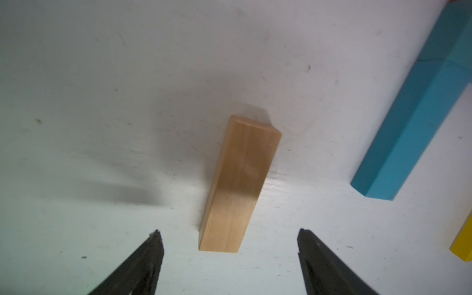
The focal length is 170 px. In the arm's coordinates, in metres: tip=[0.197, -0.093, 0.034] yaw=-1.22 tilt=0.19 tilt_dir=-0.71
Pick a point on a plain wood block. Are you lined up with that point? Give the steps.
Plain wood block: pixel (240, 183)
Going straight down, the gripper lands at: (229, 216)
Offset right in the picture ≈ 0.007 m
Offset up in the picture ≈ 0.024 m
Picture right, in the arm's axes = (cos(yaw), sin(yaw)) = (cos(-1.22), sin(-1.22)) = (0.344, -0.939)
Picture up, in the arm's axes = (-sin(yaw), cos(yaw)) = (0.939, 0.344)
Move = offset right * picture right + offset up * picture up = 0.007 * (0.344, -0.939) + 0.024 * (0.939, 0.344) = (0.025, 0.002) m
New position = tip + move = (0.197, -0.093) + (0.025, 0.002) = (0.222, -0.091) m
Length of the move = sqrt(0.025^2 + 0.002^2) = 0.025 m
Lined up (within 0.02 m)? 0.025 >= 0.02, so no
